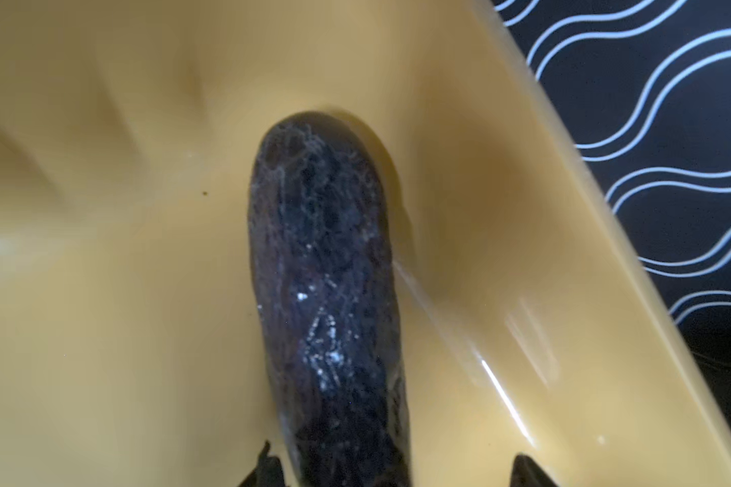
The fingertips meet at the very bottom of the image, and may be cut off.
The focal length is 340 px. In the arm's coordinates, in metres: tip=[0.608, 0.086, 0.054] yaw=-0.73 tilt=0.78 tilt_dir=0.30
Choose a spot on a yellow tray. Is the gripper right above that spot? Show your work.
Yellow tray: pixel (76, 365)
Going straight down, the gripper lands at: (398, 476)
Gap right in the picture: about -0.081 m
Gap up in the picture: about 0.029 m
Picture right, in the arm's axes = (cos(yaw), sin(yaw)) = (cos(-0.73), sin(-0.73)) = (0.745, -0.667)
Picture up, in the arm's axes = (-sin(yaw), cos(yaw)) = (0.667, 0.745)
Move = gap right * picture right + gap up * picture up = -0.081 * (0.745, -0.667) + 0.029 * (0.667, 0.745) = (-0.041, 0.076) m
New position = tip + move = (0.608, 0.086) + (-0.041, 0.076) = (0.567, 0.162) m
Distance to move = sqrt((-0.041)^2 + 0.076^2) = 0.086 m
Lined up (within 0.02 m)? 0.086 >= 0.02, so no
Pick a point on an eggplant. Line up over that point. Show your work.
Eggplant: pixel (325, 312)
Going straight down, the gripper lands at: (398, 476)
Gap right in the picture: about -0.023 m
Gap up in the picture: about 0.041 m
Picture right, in the arm's axes = (cos(yaw), sin(yaw)) = (cos(-0.73), sin(-0.73)) = (0.745, -0.667)
Picture up, in the arm's axes = (-sin(yaw), cos(yaw)) = (0.667, 0.745)
Move = gap right * picture right + gap up * picture up = -0.023 * (0.745, -0.667) + 0.041 * (0.667, 0.745) = (0.010, 0.046) m
New position = tip + move = (0.608, 0.086) + (0.010, 0.046) = (0.618, 0.132) m
Distance to move = sqrt(0.010^2 + 0.046^2) = 0.047 m
Lined up already (within 0.02 m)? 0.047 >= 0.02, so no
